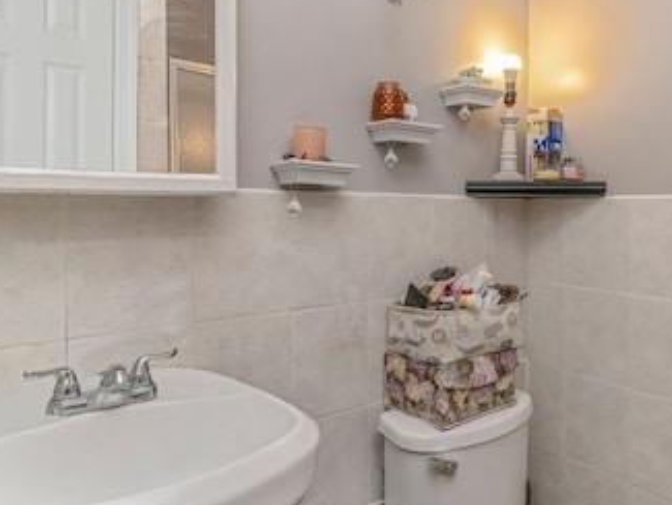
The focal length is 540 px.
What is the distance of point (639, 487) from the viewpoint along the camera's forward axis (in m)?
1.41

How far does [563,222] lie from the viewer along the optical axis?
5.09 ft

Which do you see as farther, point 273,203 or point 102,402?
point 273,203

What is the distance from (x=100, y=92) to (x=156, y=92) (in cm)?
9

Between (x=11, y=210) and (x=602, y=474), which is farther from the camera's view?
(x=602, y=474)

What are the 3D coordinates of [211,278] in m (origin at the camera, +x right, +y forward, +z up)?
(-0.25, 1.20, -0.04)

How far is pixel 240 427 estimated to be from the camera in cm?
108

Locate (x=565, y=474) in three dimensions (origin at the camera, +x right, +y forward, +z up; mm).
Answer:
(686, 1604, -646)

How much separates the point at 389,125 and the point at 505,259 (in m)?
0.62

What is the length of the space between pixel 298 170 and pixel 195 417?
518 millimetres

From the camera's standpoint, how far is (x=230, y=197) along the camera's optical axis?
1.21m

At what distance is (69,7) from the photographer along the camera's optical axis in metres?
1.00

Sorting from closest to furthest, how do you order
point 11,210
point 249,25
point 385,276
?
point 11,210
point 249,25
point 385,276

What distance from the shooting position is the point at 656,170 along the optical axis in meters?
1.31

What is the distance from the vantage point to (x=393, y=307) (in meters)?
1.41

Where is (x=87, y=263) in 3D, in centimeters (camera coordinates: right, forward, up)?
(-44, 108, -1)

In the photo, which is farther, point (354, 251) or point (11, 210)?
point (354, 251)

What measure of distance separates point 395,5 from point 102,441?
118 centimetres

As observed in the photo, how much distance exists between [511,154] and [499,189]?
161mm

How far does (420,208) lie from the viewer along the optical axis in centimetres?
147

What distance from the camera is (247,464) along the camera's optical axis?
0.80 meters

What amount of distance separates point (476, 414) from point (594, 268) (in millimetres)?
537

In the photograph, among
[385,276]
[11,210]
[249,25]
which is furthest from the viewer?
[385,276]
